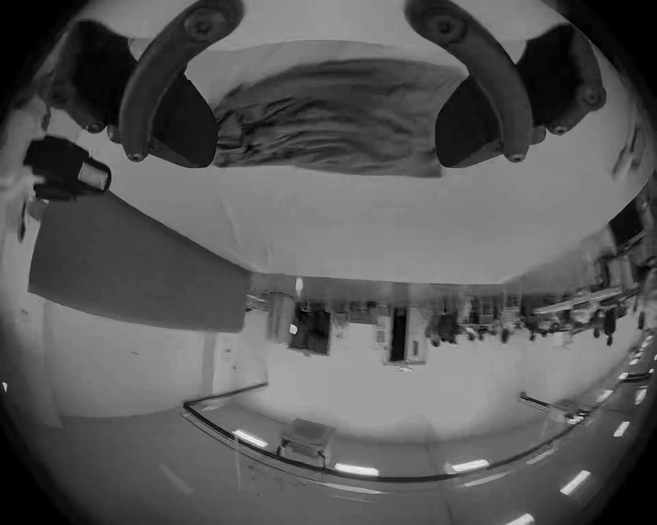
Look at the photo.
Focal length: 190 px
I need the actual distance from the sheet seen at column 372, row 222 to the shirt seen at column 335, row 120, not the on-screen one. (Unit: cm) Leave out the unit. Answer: 36.3
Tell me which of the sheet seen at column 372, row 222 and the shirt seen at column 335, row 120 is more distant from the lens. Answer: sheet
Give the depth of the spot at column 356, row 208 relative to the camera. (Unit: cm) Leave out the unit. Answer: 52.5
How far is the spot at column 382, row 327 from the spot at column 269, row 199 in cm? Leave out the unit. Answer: 678.5
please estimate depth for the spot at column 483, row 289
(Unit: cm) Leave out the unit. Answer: 359.0
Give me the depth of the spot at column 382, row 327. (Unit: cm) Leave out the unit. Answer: 647.5
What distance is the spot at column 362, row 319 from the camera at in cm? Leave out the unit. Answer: 649.8
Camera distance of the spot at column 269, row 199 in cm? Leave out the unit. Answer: 51.5
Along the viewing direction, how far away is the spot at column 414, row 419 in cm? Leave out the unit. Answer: 507.0
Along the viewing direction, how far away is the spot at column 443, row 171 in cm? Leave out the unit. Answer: 33.4
